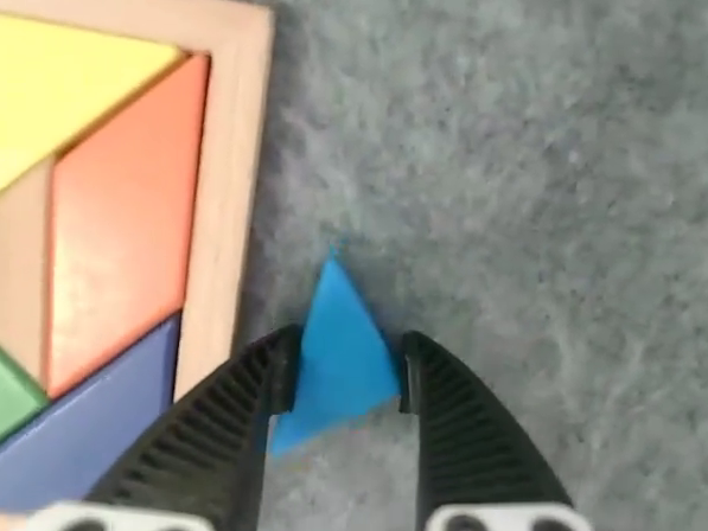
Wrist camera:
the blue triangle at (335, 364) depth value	11.1 centimetres
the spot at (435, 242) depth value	11.9 centimetres
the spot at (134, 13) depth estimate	9.5 centimetres
